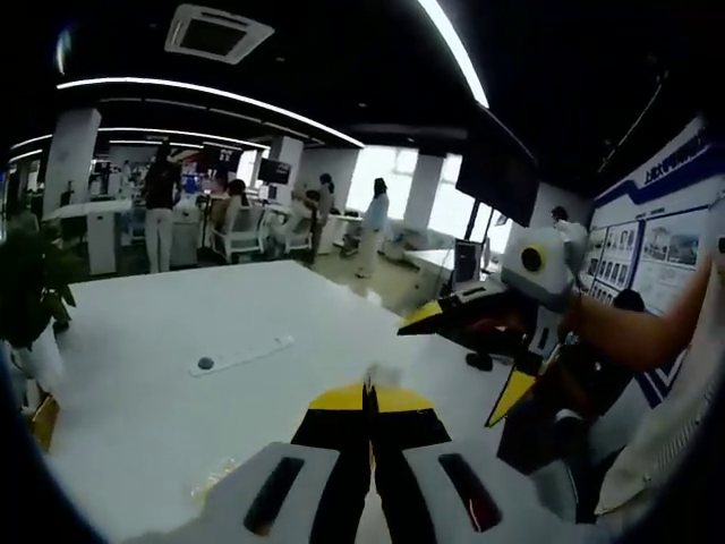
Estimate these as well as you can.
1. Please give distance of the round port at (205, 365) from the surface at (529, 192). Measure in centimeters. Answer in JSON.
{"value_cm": 137.5}
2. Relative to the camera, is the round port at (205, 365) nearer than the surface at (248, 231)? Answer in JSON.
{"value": true}
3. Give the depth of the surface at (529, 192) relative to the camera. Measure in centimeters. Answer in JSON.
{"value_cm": 91.2}
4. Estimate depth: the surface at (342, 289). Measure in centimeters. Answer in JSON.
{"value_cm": 105.8}
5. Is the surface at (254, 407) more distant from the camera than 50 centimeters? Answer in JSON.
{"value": false}
